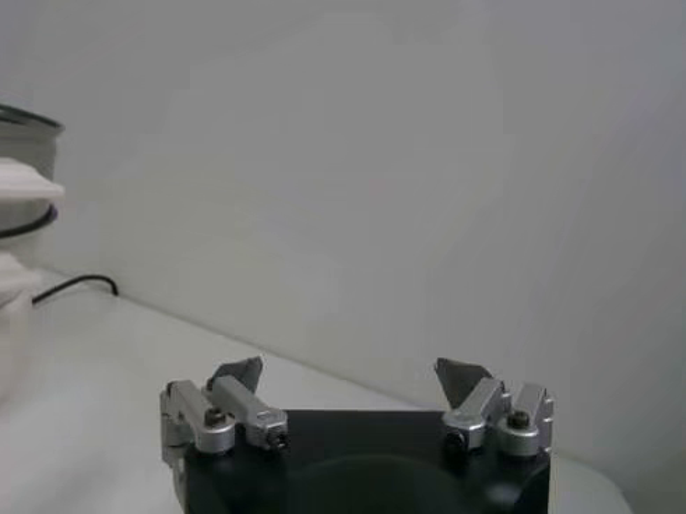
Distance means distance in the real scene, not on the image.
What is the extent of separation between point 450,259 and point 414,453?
1.238ft

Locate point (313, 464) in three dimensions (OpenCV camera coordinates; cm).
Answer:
(-0.9, 6.3, 13.9)

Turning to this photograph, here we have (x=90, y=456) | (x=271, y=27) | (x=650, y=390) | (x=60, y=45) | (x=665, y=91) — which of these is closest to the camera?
(x=90, y=456)

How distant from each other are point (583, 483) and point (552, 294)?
0.19m

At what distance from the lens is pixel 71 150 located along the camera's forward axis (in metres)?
0.61

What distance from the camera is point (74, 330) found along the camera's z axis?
19.46 inches

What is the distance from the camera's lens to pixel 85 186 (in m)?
0.61

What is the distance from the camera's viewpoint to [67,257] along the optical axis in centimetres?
62.9

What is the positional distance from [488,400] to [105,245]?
58.1 cm

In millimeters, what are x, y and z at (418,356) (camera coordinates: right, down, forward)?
(86, 114, 532)

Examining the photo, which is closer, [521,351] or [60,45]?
[521,351]

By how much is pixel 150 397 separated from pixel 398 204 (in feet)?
1.04

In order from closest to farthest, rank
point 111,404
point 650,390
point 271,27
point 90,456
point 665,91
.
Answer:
point 90,456
point 111,404
point 665,91
point 650,390
point 271,27

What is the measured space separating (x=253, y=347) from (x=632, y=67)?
0.50m

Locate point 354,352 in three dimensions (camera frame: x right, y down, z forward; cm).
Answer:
(1.3, 11.4, 55.0)

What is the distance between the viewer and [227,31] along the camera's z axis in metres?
0.54

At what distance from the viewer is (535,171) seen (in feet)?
1.56

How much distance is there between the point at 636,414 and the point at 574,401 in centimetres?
5.9

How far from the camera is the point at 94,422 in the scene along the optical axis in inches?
14.28

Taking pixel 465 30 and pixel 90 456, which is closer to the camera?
pixel 90 456

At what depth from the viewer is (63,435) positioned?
340mm

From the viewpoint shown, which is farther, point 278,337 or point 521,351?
point 278,337

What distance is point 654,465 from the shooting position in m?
0.49
